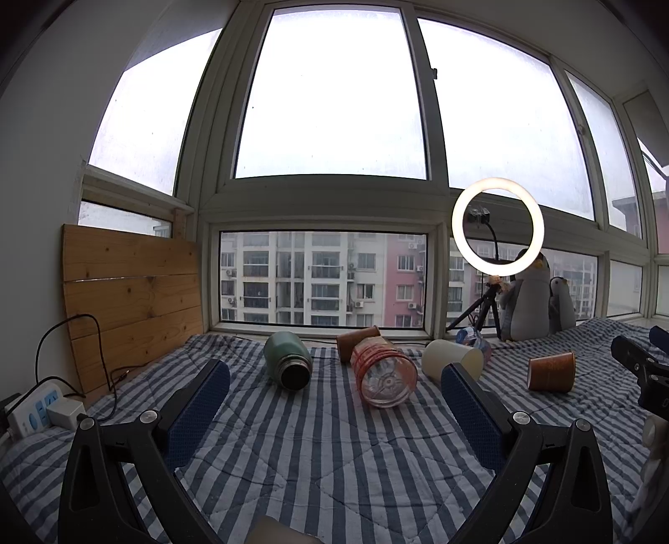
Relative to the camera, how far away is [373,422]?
0.286 meters

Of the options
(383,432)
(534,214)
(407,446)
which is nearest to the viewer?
(407,446)

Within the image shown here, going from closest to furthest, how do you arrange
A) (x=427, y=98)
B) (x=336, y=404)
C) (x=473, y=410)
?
(x=473, y=410) < (x=336, y=404) < (x=427, y=98)

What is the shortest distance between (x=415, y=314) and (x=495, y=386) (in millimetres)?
408

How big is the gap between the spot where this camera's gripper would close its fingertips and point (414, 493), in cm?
16.2

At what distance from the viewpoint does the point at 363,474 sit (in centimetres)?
19.1

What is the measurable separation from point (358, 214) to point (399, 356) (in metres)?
0.439

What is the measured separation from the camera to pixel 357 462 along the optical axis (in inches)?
8.28

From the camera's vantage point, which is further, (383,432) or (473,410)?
(383,432)

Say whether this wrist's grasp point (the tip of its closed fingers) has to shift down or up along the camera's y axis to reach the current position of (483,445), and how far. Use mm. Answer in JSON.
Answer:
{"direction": "down", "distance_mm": 20}

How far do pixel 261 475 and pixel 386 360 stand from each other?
21.0 cm

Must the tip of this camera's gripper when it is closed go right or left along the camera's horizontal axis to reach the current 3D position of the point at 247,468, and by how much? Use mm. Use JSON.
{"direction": "left", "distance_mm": 84}

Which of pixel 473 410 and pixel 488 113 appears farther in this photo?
pixel 488 113

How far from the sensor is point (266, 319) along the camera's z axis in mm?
760

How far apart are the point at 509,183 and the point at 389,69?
22.68 inches

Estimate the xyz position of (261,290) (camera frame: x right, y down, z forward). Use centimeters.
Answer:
(-22.1, 1.4, 75.1)

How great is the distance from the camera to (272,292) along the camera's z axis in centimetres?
75.2

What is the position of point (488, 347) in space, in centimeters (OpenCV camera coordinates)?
(31.1, 12.5, 44.6)

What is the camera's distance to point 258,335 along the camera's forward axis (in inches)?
27.48

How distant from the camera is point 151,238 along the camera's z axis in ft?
1.488

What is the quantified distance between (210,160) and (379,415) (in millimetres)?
786

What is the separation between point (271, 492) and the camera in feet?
0.530

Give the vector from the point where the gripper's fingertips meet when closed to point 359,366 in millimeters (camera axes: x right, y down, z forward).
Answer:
(33, 76, 208)

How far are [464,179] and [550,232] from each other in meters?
0.376

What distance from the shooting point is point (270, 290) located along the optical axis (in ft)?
2.465

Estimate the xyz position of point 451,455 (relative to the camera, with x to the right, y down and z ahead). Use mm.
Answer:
(122, 178, 207)
